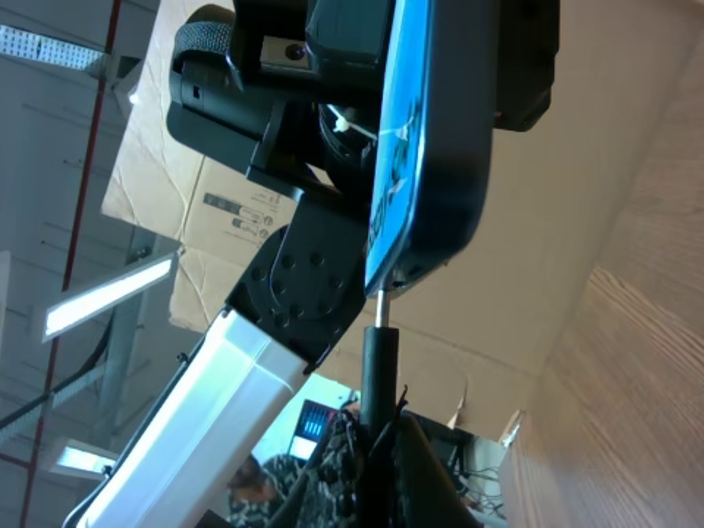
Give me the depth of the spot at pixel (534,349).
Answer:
Roughly 31.8 in.
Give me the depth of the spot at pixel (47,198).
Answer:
Roughly 138.6 in.
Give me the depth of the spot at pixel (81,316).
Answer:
Roughly 115.8 in.
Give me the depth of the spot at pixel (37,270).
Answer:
Roughly 141.0 in.
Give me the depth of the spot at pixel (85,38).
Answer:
Roughly 127.8 in.
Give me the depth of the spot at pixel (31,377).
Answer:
Roughly 146.5 in.
